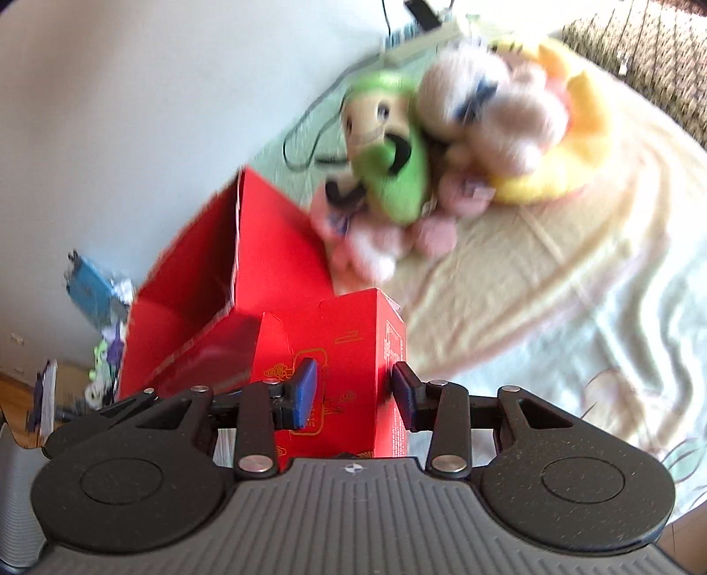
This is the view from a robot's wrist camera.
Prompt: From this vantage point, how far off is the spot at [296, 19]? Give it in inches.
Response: 19.0 inches

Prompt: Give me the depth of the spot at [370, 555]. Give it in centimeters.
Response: 3.5 centimeters

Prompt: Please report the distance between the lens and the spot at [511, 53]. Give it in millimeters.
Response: 213 millimeters

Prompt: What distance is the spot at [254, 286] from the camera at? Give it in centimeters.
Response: 25.3 centimeters

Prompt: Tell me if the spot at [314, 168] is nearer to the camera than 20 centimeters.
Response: nope

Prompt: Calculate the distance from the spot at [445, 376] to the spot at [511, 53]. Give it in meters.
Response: 0.286 meters

